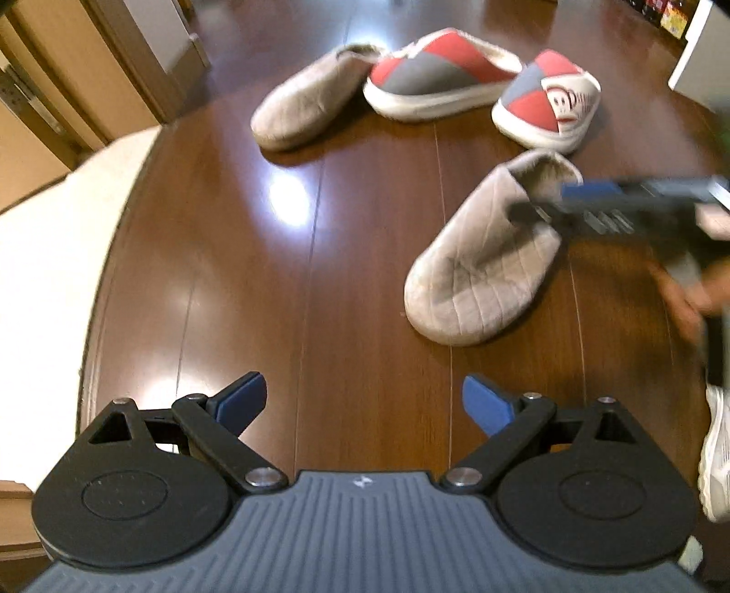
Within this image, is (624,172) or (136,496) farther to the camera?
(624,172)

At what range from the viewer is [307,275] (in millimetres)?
353

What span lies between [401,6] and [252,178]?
1.925 feet

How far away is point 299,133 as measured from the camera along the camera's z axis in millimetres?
394

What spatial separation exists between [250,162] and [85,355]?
35.7 centimetres

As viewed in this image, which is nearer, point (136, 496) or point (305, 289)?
point (136, 496)

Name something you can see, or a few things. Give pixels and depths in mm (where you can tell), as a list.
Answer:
- white sneaker (716, 461)
- dark wooden floor (346, 237): 363 mm
- pale mat (46, 255)
- beige quilted slipper (483, 269): 297 mm

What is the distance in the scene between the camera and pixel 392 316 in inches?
12.98

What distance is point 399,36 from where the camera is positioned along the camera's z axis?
1.672ft

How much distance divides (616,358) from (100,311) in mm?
640

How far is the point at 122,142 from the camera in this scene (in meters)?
0.481

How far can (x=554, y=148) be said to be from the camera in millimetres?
348

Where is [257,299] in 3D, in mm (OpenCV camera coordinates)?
(-113, 1, 350)

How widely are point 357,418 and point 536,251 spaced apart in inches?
9.31

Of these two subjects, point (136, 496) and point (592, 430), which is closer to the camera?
point (136, 496)

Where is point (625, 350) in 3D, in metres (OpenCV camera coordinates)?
(0.284, 0.056, 0.290)

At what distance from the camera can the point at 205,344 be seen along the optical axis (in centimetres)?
34.0

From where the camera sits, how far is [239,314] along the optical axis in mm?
346
